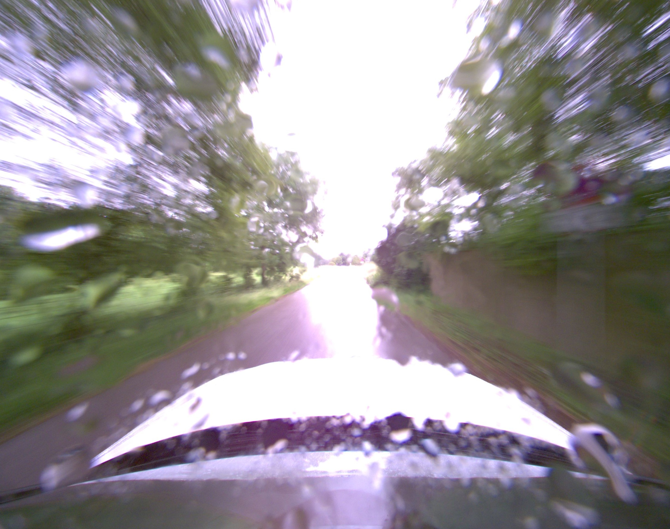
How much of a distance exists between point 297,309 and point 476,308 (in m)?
5.69

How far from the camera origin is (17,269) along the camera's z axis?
585cm

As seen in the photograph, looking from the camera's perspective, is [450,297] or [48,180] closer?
[48,180]

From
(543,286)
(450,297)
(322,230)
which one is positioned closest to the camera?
(543,286)

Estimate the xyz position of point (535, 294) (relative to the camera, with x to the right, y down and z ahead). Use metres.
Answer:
(3.87, 0.62, 4.95)

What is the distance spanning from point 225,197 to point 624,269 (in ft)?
29.7

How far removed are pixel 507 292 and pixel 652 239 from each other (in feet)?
10.3

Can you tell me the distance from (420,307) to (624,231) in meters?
5.75

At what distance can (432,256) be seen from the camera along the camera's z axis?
10.7 metres

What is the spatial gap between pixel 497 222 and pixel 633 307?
95.9 inches

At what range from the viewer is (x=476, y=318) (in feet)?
20.9

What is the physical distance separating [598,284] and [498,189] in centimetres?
421

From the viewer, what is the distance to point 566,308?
4184 millimetres

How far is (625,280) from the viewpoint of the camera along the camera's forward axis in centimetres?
335

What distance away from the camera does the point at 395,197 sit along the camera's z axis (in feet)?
25.6

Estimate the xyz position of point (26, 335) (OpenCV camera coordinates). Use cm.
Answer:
(-813, 185, 651)

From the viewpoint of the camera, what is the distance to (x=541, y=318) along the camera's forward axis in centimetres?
479

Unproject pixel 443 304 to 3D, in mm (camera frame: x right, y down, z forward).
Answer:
(3626, 1423, 8758)

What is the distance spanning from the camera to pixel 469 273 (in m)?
7.66

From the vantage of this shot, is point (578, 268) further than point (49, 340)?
No

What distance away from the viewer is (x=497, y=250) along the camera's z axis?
5723 millimetres

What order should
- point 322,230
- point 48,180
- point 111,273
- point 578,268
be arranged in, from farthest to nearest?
1. point 322,230
2. point 111,273
3. point 48,180
4. point 578,268
